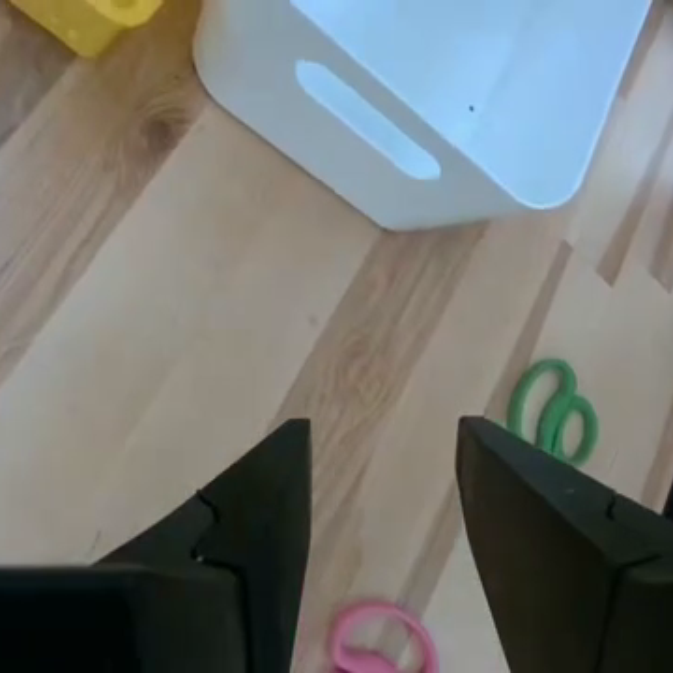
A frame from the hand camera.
Someone told to hand over the left one of the green scissors at 565,402 and the pink scissors at 369,614, as seen in this photo, gives the green scissors at 565,402. Was that wrong?
a) no b) yes
=> b)
Is the strip of image to the left of the yellow basket at 83,30 narrower than the strip to its right?
a) no b) yes
=> b)
In the camera's view, shifting the gripper which way, left or right, would narrow the sideways gap to the green scissors at 565,402?
a) right b) left
=> a)
If the white bin at 494,75 slid sideways at a constant speed, which way, left or right, would get it out of the photo sooner?
a) left b) right
=> b)
